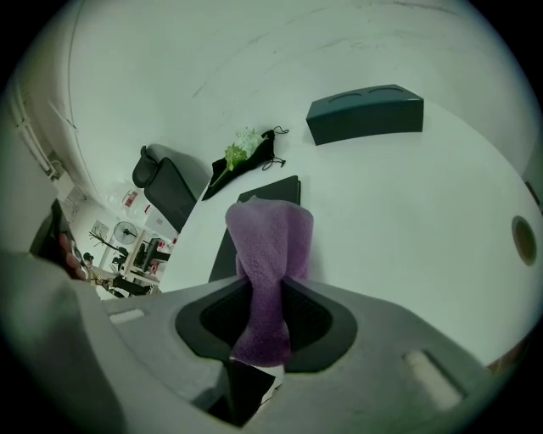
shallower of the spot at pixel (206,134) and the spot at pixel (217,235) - the spot at pixel (217,235)
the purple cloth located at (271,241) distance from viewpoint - 10.6 cm
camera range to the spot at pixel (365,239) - 12.1 cm
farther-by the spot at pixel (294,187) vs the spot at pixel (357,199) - 5.6 cm
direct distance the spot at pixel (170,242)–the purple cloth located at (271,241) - 166.8 cm
